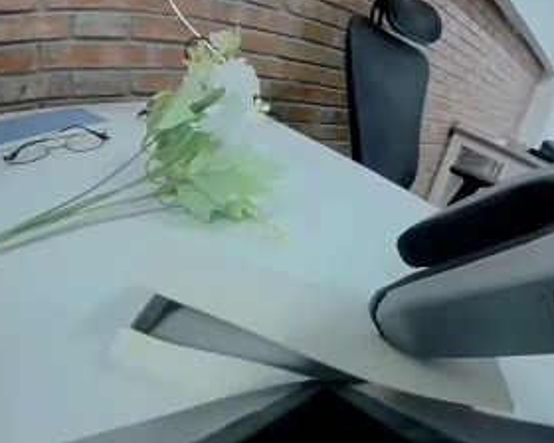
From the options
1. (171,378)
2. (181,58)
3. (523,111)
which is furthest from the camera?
(523,111)

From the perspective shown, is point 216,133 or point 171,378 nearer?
point 171,378

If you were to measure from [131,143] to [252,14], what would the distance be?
51.5 cm

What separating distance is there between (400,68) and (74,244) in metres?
0.890

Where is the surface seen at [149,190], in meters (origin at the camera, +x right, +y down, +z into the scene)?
(-0.120, -0.029, 0.277)

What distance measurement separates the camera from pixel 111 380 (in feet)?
0.396

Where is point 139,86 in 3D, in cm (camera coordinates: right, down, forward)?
(-31.2, -30.3, 63.4)

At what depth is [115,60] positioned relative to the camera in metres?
0.581

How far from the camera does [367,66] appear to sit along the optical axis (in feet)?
2.186

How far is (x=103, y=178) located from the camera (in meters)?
0.287

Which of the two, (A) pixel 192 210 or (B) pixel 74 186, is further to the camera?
(B) pixel 74 186

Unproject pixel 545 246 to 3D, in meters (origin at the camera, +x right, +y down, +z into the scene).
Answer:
(0.078, 0.006, 0.067)

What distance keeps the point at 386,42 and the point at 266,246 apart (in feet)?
2.491

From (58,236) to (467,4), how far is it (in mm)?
1591

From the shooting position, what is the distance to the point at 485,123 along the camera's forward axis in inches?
64.33

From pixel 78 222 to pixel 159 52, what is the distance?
0.557m

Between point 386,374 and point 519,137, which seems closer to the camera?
point 386,374

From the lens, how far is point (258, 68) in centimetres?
75.7

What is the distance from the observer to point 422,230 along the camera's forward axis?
0.508 ft

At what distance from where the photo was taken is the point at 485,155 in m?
1.288

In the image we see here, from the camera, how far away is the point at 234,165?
8.21 inches

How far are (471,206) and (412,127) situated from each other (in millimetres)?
891

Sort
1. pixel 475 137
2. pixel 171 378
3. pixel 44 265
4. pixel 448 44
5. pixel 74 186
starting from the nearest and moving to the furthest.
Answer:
pixel 171 378
pixel 44 265
pixel 74 186
pixel 448 44
pixel 475 137
